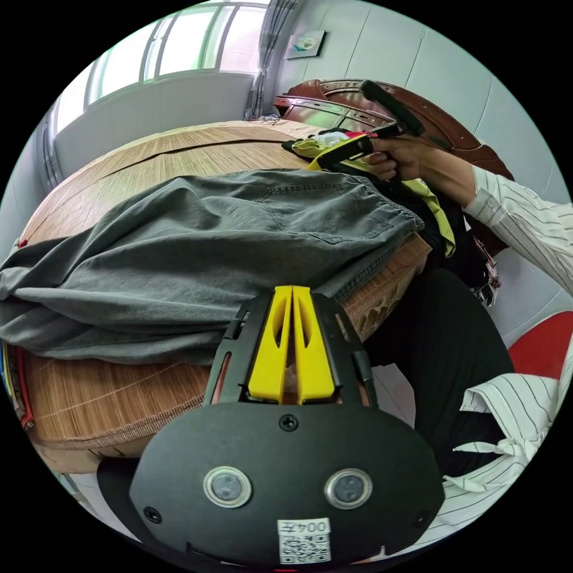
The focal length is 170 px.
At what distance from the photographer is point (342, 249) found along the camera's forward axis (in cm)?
19.7

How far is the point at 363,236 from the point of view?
0.250m

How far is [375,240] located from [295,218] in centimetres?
12.8

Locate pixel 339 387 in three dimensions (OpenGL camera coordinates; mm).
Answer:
(22, -41, -62)

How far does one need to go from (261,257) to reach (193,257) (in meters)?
0.074

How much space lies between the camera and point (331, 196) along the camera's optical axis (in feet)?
1.011

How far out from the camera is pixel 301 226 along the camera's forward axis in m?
0.234

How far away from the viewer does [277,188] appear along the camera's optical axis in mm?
271

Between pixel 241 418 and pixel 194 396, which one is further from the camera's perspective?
pixel 194 396

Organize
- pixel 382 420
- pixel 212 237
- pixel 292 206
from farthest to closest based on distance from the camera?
pixel 292 206 > pixel 212 237 > pixel 382 420

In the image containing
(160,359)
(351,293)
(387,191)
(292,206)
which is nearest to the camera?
(160,359)

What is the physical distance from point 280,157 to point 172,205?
1.558 feet

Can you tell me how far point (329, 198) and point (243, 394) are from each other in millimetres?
350

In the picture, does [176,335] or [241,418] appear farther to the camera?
[176,335]

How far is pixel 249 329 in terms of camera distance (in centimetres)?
8.7

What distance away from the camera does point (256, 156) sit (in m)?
0.462

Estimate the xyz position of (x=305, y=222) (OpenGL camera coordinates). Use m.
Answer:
(0.027, 0.105, -0.242)

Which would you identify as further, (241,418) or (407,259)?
(407,259)

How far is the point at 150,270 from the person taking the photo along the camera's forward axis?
150 mm

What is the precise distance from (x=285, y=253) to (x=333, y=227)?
12.0cm

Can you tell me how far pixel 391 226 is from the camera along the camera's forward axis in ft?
0.908

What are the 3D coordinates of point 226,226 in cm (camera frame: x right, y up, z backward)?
(-7.9, 8.4, -20.0)

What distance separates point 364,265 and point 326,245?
74 mm
